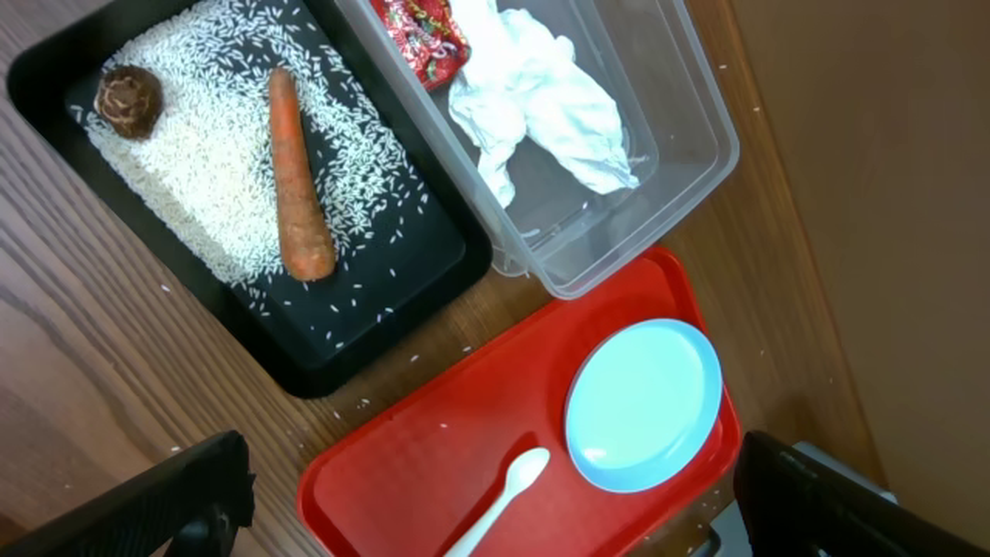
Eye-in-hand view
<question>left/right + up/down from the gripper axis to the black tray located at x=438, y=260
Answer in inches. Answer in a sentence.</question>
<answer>To center the black tray located at x=438, y=260 on the tool axis, the gripper moves 1.9 in left and 3.8 in down.</answer>
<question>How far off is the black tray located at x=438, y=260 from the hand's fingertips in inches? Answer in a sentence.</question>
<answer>Distance from the claw tips to the black tray located at x=438, y=260 is estimated at 12.8 in.</answer>
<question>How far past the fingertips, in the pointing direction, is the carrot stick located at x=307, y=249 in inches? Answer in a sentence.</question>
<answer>The approach depth from the fingertips to the carrot stick located at x=307, y=249 is about 9.7 in.</answer>
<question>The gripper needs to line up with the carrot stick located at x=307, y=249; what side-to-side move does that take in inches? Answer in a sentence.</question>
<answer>Lining my fingers up with the carrot stick located at x=307, y=249 takes a sideways move of 5.1 in left.</answer>
